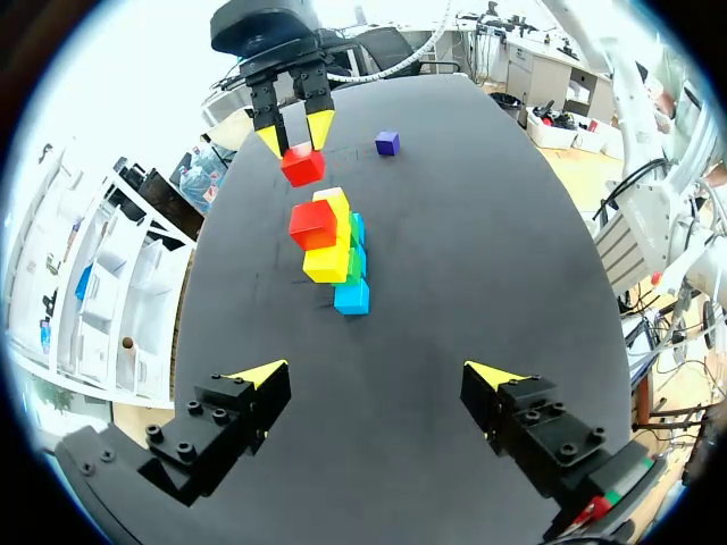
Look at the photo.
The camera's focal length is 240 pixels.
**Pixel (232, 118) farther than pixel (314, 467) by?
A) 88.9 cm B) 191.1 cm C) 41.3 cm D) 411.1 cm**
A

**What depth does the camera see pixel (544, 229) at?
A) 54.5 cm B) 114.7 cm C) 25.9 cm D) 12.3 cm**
C

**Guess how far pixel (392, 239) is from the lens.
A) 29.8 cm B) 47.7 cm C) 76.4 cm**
A

